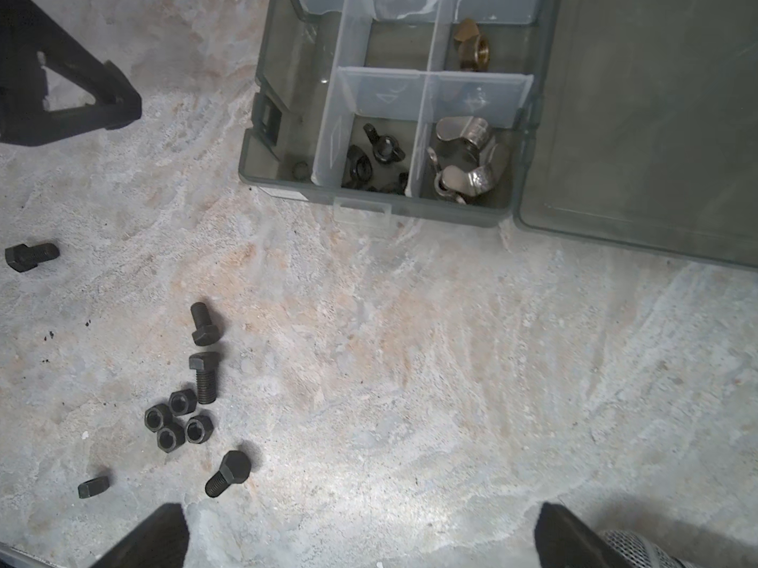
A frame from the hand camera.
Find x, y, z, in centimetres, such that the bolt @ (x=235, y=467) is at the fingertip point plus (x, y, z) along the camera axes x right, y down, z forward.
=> -10.3, 6.6, 20.8
